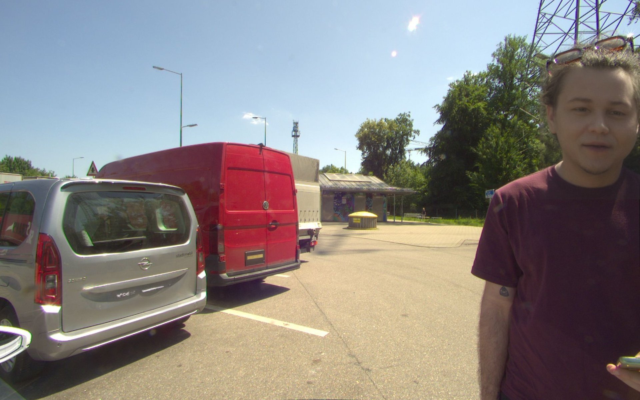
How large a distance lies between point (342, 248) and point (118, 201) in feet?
32.6

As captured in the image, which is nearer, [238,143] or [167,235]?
[167,235]

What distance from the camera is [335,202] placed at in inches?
1159

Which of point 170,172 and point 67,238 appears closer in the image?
point 67,238

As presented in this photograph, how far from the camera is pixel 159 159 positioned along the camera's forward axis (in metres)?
5.98

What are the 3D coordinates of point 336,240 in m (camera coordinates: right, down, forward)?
(0.75, 1.56, 15.51)

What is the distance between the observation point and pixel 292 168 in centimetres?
626

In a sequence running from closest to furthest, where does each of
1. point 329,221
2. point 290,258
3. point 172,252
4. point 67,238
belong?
point 67,238 < point 172,252 < point 290,258 < point 329,221

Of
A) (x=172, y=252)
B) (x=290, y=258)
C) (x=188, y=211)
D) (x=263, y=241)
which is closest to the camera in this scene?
(x=172, y=252)

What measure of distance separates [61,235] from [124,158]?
15.5ft

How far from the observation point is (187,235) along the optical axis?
3788 mm

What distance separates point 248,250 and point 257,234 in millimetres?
303

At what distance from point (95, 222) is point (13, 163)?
3453 inches

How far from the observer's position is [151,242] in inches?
134

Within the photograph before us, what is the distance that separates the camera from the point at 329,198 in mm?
29192

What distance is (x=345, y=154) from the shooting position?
63.1 meters

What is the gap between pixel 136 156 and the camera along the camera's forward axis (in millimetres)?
6545

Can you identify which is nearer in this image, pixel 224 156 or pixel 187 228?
pixel 187 228

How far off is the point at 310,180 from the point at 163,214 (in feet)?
19.4

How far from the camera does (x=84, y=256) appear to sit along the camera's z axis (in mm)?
2976

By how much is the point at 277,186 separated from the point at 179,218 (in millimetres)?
2146

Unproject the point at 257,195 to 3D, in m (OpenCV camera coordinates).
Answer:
(-1.04, -0.16, 5.39)

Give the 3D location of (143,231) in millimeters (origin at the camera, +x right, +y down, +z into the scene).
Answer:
(-1887, 262, 3489)
